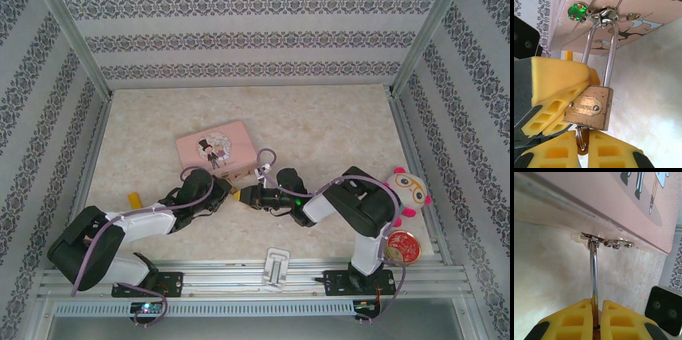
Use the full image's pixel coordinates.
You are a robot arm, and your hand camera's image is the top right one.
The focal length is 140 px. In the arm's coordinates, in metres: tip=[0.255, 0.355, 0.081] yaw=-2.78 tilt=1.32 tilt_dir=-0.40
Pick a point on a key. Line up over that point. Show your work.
Key: pixel (581, 143)
Where the gripper would land: (658, 134)
Offset right in the picture ≈ 0.011 m (measured parallel to the ground, though from here the point appears left of the landing spot)
Offset up in the picture ≈ -0.003 m
Picture right, in the arm's axes = (cos(yaw), sin(yaw)) = (cos(-2.78), sin(-2.78)) = (-0.935, -0.354)
Picture up, in the arm's axes = (-sin(yaw), cos(yaw)) = (0.354, -0.935)
Move = offset right × picture right + offset up × picture up = 0.011 × (-0.935, -0.354) + (-0.003) × (0.354, -0.935) = (-0.011, -0.001) m
Goal = tip + move = (0.255, 0.355) + (-0.011, -0.001) = (0.244, 0.354) m
Distance to move = √((-0.011)² + (-0.001)²) = 0.011 m
Lined up already (within 0.02 m)? 0.011 < 0.02, so yes
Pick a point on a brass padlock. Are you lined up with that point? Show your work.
Brass padlock: pixel (589, 106)
Where the gripper would land: (658, 134)
Offset right in the picture ≈ 0.019 m (measured parallel to the ground, though from here the point appears left of the landing spot)
Offset up in the picture ≈ 0.019 m
Picture right, in the arm's axes = (cos(yaw), sin(yaw)) = (cos(-2.78), sin(-2.78)) = (-0.935, -0.354)
Picture up, in the arm's axes = (-sin(yaw), cos(yaw)) = (0.354, -0.935)
Move = offset right × picture right + offset up × picture up = 0.019 × (-0.935, -0.354) + 0.019 × (0.354, -0.935) = (-0.011, -0.024) m
Goal = tip + move = (0.255, 0.355) + (-0.011, -0.024) = (0.244, 0.331) m
Distance to move = √((-0.011)² + (-0.024)²) = 0.026 m
Lined up (within 0.02 m)? 0.026 ≥ 0.02, so no
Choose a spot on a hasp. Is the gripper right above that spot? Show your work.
Hasp: pixel (603, 14)
Where the gripper would land: (658, 134)
Offset right in the picture ≈ 0.025 m (measured parallel to the ground, though from here the point appears left of the landing spot)
Offset up in the picture ≈ 0.083 m
Picture right, in the arm's axes = (cos(yaw), sin(yaw)) = (cos(-2.78), sin(-2.78)) = (-0.935, -0.354)
Picture up, in the arm's axes = (-sin(yaw), cos(yaw)) = (0.354, -0.935)
Move = offset right × picture right + offset up × picture up = 0.025 × (-0.935, -0.354) + 0.083 × (0.354, -0.935) = (0.006, -0.086) m
Goal = tip + move = (0.255, 0.355) + (0.006, -0.086) = (0.261, 0.269) m
Distance to move = √(0.006² + (-0.086)²) = 0.086 m
Lined up (within 0.02 m)? 0.086 ≥ 0.02, so no
